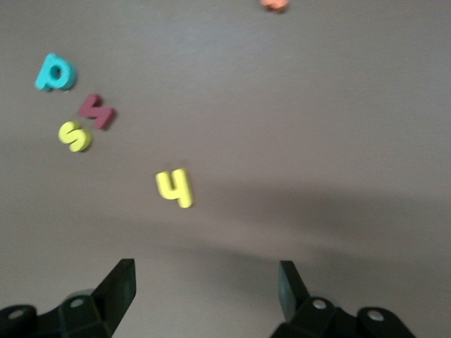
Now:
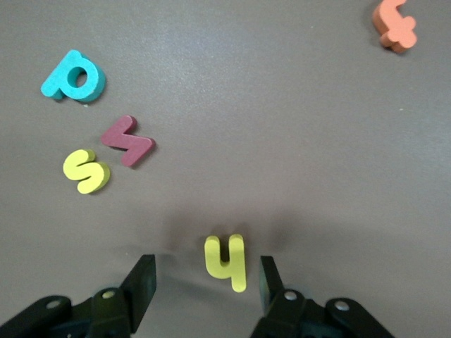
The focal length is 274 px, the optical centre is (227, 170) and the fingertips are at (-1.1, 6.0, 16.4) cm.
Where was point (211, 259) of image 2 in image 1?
[163, 186]
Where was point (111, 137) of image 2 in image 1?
[85, 110]
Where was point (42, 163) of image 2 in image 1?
[44, 135]
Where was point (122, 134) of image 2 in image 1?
[91, 107]
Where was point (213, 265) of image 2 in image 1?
[165, 190]
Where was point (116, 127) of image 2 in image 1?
[87, 103]
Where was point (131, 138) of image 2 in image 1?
[97, 109]
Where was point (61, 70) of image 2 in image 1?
[45, 69]
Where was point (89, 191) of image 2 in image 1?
[77, 149]
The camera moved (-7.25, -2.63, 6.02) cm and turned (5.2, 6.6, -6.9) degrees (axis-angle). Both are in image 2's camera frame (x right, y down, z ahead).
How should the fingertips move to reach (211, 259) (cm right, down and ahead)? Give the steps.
Same point in image 1: (163, 186)
Lens distortion: small
Without the rotation = (163, 186) rotated by (-5.2, -6.6, 6.9) degrees = (125, 202)
Shift in x = 125 - 211 = -86 px
Pixels from centre = 125 - 227 = -102 px
Depth = (focal length × move right - pixels from centre × move ahead) / shift = (274 × (-7.25) - (-102) × 6.02) / (-86) = (-1986.5 - (-614.04)) / (-86) = -1372.46 / (-86) = 16.0 cm
Right of the camera = (x - centre x) × depth / focal length = (211 - 227) × 16.0 / 274 = -0.9 cm
Down from the camera = (y - centre y) × depth / focal length = (259 - 170) × 16.0 / 274 = 5.2 cm
From the fingertips = (right, down, depth) - fingertips = (-0.9, 5.2, 16.0) - (-1.1, 6.0, 16.4) = (0.2, -0.8, -0.4) cm
Between the fingers? yes
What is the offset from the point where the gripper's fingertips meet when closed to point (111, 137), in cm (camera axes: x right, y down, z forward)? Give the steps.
Same point in image 1: (85, 110)
Lens distortion: small
Without the rotation = (85, 110) rotated by (-5.2, -6.6, 6.9) degrees = (53, 113)
Shift in x = 53 - 111 = -58 px
Pixels from centre = 53 - 227 = -174 px
Depth = (focal length × move right - pixels from centre × move ahead) / shift = (274 × (-7.25) - (-174) × 6.02) / (-58) = (-1986.5 - (-1047.48)) / (-58) = -939.02 / (-58) = 16.2 cm
Right of the camera = (x - centre x) × depth / focal length = (111 - 227) × 16.2 / 274 = -6.9 cm
Down from the camera = (y - centre y) × depth / focal length = (137 - 170) × 16.2 / 274 = -2.0 cm
From the fingertips = (right, down, depth) - fingertips = (-6.9, -2.0, 16.2) - (-1.1, 6.0, 16.4) = (-5.8, -8.0, -0.2) cm
Between the fingers? no
